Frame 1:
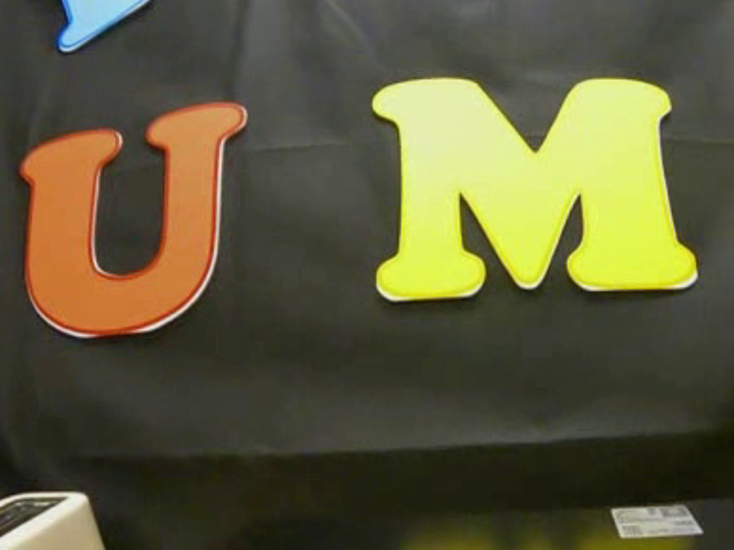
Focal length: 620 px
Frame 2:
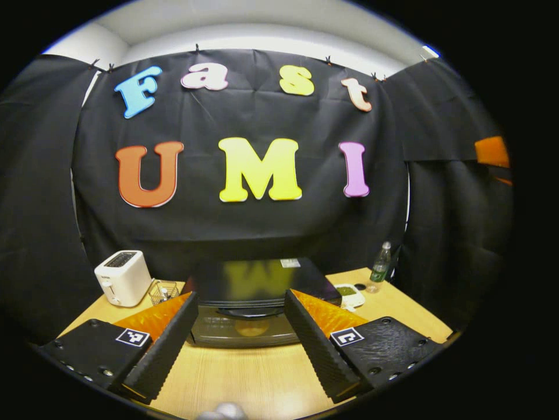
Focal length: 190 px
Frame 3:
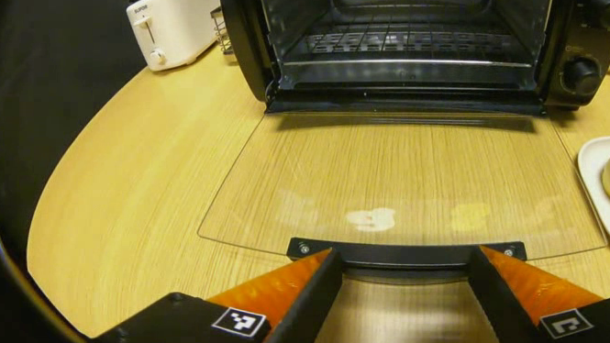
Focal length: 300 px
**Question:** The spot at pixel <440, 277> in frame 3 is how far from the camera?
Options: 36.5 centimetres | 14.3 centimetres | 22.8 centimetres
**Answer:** 14.3 centimetres

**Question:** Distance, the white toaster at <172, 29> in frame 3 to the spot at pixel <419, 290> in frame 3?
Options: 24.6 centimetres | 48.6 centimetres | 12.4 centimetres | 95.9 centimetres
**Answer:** 48.6 centimetres

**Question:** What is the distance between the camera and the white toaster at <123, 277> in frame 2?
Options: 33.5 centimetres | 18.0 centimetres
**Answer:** 33.5 centimetres

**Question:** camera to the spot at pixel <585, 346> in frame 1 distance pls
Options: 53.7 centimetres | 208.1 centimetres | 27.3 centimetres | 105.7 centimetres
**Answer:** 53.7 centimetres

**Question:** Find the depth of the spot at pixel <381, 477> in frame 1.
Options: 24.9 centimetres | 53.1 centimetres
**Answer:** 53.1 centimetres

